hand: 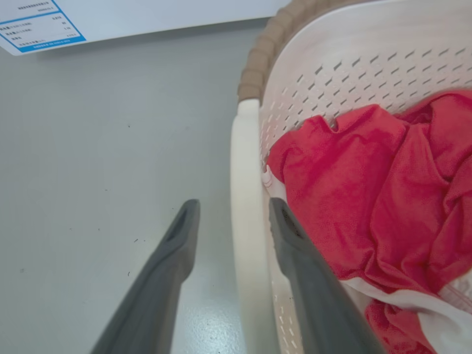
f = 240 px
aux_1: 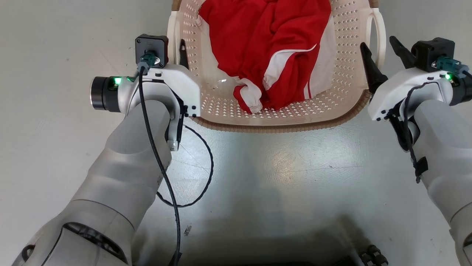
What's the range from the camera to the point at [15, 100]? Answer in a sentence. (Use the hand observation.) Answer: The point at [15, 100] is at a depth of 25.7 cm.
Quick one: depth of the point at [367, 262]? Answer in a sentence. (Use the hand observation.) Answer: The estimated depth of the point at [367, 262] from the camera is 16.7 cm.
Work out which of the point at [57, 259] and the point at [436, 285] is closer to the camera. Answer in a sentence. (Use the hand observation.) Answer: Of the point at [57, 259] and the point at [436, 285], the camera is closer to the point at [436, 285].
